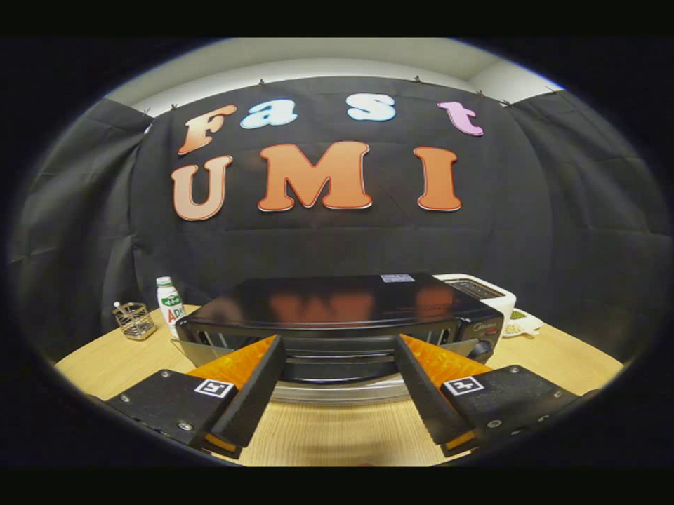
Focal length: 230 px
Input: Checking: how far is the control knob from my camera right now? Say it as you would aloud. (Use "absent" if it's out of view.)
Output: one hundred eighty-six millimetres
Input: What is the depth value of the point at x=458, y=265? Say it as you would aloud.
Output: seven hundred thirty-three millimetres
Input: i need the depth for the white appliance
Say it as you would aloud. (Use "absent" if it's out of view.)
Output: four hundred millimetres
Input: How far does the camera sit from the point at x=202, y=240? Say it as you would aloud.
Output: seven hundred thirty-six millimetres
Input: Give the pixel coordinates of a black toaster oven. (Use "absent" if it's out of view.)
Output: x=341, y=305
